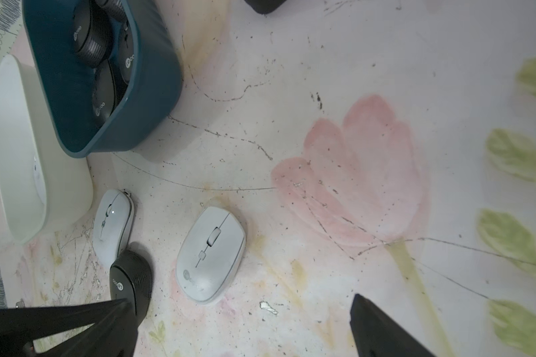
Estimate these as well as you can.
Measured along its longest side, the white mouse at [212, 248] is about 8.8 cm.
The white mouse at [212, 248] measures 5.8 cm across.
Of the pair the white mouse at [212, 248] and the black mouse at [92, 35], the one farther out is the black mouse.
